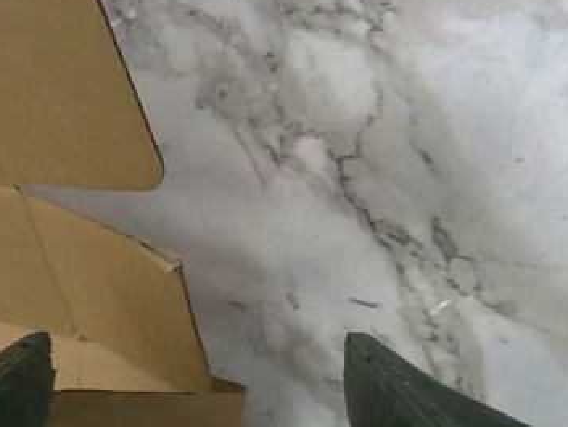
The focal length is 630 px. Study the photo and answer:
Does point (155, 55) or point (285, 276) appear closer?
point (285, 276)

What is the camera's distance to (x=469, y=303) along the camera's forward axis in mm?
182

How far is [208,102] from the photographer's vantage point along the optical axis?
23.5 centimetres

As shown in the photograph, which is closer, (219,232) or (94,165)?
(94,165)

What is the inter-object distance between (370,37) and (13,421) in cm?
16.1

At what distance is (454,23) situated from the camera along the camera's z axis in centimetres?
20.5

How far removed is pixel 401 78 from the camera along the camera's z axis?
0.679 ft

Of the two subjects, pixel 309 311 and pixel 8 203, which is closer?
pixel 8 203

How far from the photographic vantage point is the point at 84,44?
0.121 metres

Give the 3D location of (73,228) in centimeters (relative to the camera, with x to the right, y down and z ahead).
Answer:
(-5.8, 0.4, 17.0)

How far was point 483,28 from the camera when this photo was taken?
20.1cm

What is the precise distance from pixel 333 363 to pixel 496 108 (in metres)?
0.089

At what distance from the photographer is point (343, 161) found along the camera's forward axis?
0.681 ft

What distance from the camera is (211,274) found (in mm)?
216

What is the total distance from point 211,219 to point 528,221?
3.98 inches

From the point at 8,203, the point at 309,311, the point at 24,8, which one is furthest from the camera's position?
the point at 309,311

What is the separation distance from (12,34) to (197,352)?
0.305ft

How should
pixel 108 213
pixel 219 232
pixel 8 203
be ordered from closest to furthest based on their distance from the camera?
1. pixel 8 203
2. pixel 219 232
3. pixel 108 213

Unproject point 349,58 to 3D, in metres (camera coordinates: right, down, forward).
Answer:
(0.021, -0.051, 0.216)

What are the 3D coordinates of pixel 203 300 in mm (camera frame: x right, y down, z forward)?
(-28, 30, 216)

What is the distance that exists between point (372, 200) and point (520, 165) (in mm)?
43

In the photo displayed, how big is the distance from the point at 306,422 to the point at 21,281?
4.04 inches

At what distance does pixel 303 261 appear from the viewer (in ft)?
0.670
